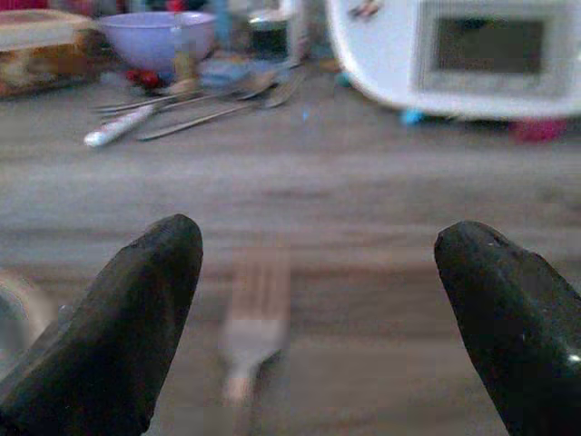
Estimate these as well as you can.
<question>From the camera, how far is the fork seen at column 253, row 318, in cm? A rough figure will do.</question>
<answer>I'd estimate 15 cm.</answer>
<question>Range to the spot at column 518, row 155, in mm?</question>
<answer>Close to 280 mm.</answer>
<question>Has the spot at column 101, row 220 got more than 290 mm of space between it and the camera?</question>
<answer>no</answer>
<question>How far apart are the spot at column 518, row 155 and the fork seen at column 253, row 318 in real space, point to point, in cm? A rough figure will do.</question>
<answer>~25 cm</answer>
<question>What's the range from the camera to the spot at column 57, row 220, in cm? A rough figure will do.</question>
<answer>It's roughly 21 cm from the lens.</answer>
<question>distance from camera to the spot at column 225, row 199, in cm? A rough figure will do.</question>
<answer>It's 23 cm away.</answer>
